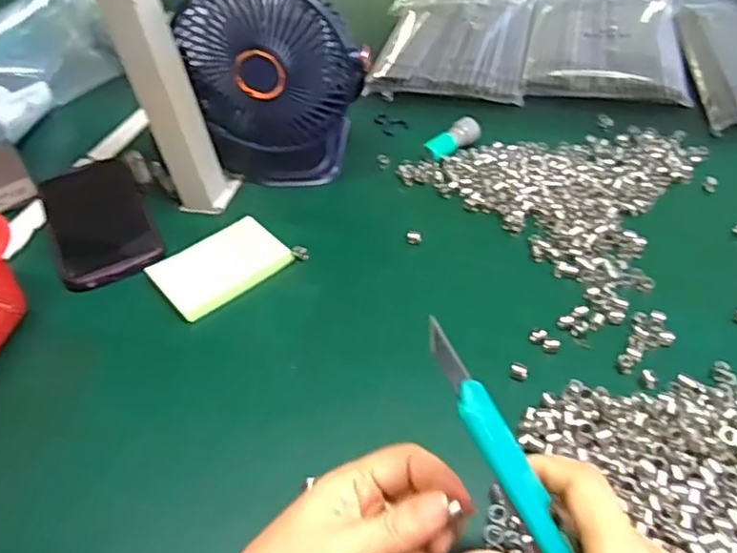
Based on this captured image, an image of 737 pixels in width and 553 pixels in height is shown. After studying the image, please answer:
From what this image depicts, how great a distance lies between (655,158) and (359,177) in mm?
289

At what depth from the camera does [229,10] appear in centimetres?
51.5

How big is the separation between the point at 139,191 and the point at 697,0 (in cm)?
75.4

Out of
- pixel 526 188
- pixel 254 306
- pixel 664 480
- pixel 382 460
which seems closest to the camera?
pixel 382 460

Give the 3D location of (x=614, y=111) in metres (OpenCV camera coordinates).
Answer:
(0.268, -0.181, 0.636)

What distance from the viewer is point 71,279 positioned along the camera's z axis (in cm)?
53.1

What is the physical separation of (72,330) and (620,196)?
1.513 feet

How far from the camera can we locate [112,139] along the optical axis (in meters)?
0.69

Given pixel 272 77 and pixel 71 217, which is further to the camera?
pixel 71 217

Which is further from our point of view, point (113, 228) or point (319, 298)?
point (113, 228)

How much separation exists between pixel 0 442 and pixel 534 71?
615 millimetres

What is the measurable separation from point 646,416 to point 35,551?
1.267ft

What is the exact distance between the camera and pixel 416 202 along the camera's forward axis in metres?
0.57

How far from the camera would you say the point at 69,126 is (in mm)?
783

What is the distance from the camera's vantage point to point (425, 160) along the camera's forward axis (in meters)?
0.60

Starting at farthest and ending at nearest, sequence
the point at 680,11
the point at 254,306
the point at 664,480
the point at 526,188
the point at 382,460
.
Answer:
the point at 680,11
the point at 526,188
the point at 254,306
the point at 664,480
the point at 382,460

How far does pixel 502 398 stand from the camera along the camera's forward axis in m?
0.40

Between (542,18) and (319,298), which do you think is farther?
(542,18)

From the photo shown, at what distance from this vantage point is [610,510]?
0.757ft

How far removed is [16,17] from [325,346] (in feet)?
2.00

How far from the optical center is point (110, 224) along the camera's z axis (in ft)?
1.85

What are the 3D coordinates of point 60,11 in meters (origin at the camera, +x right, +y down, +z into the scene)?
(-0.369, -0.322, 0.793)

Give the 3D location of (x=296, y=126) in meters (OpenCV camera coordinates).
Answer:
(-0.062, -0.135, 0.558)
